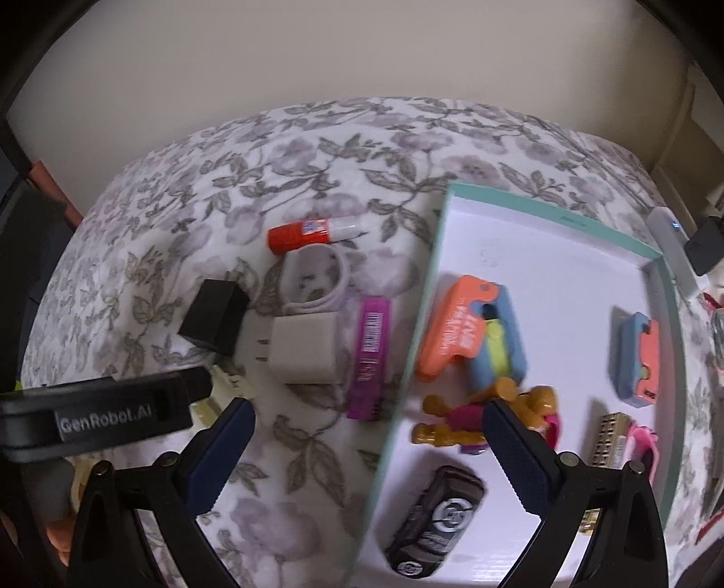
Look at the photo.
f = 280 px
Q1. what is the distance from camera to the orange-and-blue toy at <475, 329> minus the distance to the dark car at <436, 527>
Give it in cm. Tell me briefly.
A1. Roughly 4.7 cm farther from the camera.

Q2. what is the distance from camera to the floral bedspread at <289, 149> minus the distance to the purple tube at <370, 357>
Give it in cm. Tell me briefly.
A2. Roughly 12.7 cm farther from the camera.

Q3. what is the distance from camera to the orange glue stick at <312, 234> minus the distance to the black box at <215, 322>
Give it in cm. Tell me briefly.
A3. Roughly 3.3 cm farther from the camera.

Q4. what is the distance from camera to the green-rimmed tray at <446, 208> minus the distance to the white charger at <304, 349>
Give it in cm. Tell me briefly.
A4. Roughly 2.5 cm farther from the camera.

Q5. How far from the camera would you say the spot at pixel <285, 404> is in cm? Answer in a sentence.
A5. It's about 17.3 cm away.

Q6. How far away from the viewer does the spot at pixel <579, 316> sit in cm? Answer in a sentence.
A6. The spot at pixel <579, 316> sits about 16.5 cm away.

